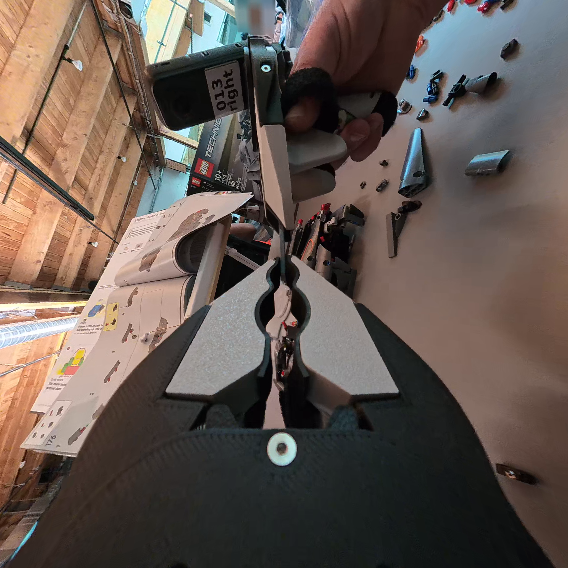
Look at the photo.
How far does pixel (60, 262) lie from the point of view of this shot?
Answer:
Pixel (60, 262) sits about 4.593 metres away.
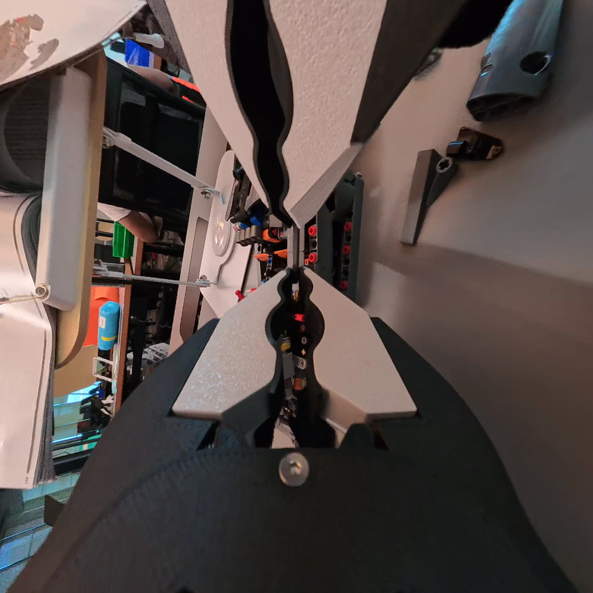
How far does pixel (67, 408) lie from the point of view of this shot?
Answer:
Pixel (67, 408) sits about 4.668 metres away.
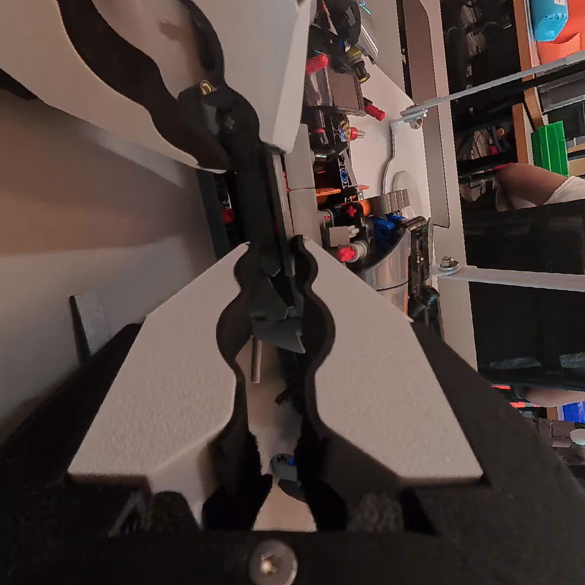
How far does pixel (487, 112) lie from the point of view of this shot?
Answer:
Pixel (487, 112) sits about 1.764 metres away.
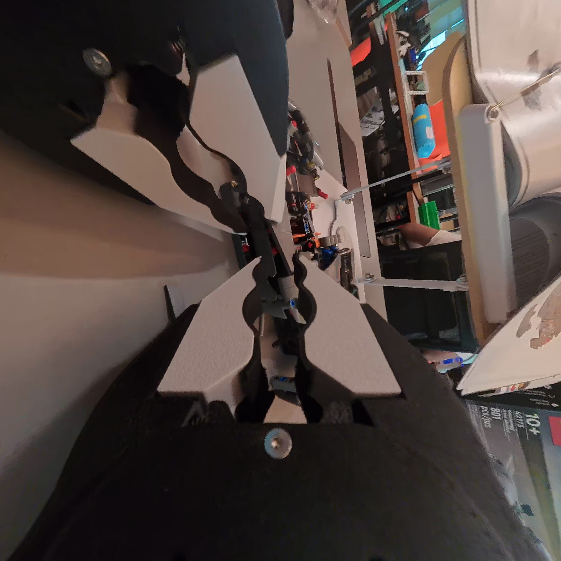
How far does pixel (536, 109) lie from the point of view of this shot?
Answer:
Pixel (536, 109) sits about 0.206 metres away.
